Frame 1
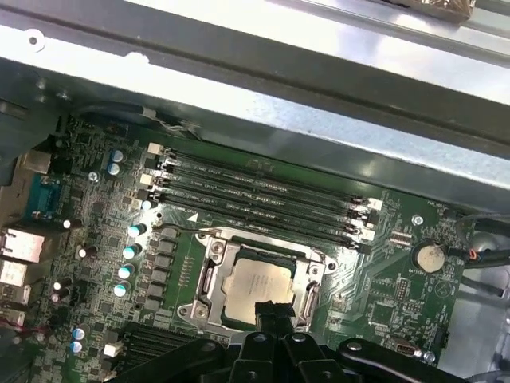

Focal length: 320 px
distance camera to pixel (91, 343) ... 22.4 cm
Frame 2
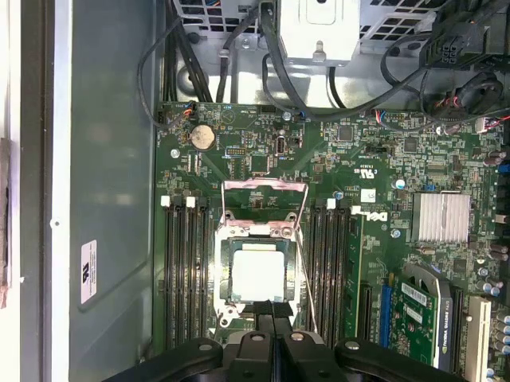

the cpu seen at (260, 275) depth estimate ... 27.1 cm
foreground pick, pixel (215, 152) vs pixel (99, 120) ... pixel (99, 120)
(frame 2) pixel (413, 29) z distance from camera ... 25.9 cm
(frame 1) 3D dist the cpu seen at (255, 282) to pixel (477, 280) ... 18.0 cm
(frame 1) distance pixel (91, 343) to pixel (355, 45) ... 29.9 cm
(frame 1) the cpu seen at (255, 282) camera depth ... 21.8 cm
